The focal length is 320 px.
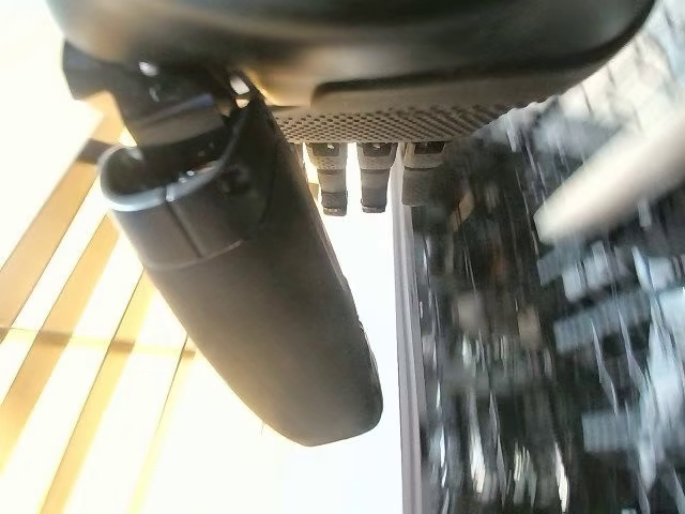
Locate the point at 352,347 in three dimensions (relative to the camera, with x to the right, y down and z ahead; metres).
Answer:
(0.002, 0.019, 0.075)

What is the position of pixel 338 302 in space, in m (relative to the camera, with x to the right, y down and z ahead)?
(-0.001, 0.007, 0.069)

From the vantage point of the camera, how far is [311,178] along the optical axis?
0.137 metres

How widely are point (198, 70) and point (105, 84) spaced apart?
0.013 meters

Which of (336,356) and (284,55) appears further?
(336,356)

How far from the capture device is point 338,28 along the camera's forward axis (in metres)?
0.044

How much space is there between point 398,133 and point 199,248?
55 millimetres

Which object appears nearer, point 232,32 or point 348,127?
point 232,32

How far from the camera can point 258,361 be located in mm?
65

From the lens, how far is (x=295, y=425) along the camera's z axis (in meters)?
0.079

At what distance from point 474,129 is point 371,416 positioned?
3.07 inches

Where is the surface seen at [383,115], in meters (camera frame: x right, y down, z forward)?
(0.009, -0.032, 0.067)

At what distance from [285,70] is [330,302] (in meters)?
0.042

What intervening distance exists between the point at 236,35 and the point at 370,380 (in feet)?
0.251

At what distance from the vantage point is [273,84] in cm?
5.0

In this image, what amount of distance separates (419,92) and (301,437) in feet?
0.268

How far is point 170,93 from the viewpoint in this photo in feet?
0.149

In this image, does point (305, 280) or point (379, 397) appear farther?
point (379, 397)

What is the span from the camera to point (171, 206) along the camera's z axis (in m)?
0.048

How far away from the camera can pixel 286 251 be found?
0.057m

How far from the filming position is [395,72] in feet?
0.166
